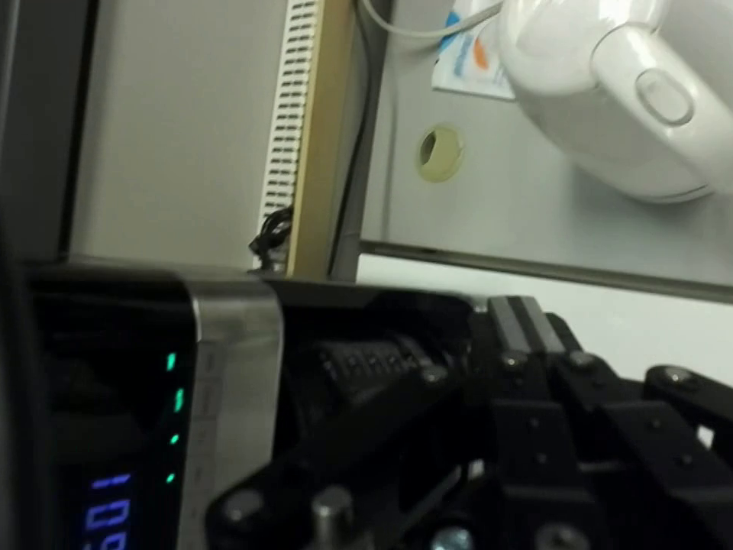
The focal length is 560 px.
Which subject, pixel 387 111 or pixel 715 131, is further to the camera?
pixel 387 111

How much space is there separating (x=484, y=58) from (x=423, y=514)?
0.61m

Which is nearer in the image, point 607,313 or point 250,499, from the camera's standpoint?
point 250,499

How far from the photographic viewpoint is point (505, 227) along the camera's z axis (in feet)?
1.95

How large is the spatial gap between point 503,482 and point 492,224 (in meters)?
0.54

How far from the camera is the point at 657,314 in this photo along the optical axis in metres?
0.42

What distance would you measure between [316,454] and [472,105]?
603mm

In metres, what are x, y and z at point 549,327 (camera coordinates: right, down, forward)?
(0.049, 0.014, 0.146)

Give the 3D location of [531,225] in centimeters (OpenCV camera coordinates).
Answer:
(17.2, -5.1, 57.0)

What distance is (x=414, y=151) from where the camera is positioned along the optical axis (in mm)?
695

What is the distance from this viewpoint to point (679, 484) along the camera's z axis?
0.08 meters

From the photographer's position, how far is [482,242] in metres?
0.61

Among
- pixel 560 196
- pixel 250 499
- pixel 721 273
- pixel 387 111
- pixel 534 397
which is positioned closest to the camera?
pixel 250 499

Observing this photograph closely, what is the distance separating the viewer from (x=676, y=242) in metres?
0.46

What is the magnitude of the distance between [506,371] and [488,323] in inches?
1.46

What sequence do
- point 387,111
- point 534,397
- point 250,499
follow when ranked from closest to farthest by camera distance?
1. point 250,499
2. point 534,397
3. point 387,111

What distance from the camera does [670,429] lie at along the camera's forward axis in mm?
95

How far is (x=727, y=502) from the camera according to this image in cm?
7.6

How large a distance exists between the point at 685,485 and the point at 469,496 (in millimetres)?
33

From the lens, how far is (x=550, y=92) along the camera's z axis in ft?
1.11

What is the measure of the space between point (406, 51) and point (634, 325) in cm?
46.4

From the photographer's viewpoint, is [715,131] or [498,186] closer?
[715,131]

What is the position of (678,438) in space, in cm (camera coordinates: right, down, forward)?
(5.4, 2.8, 9.3)
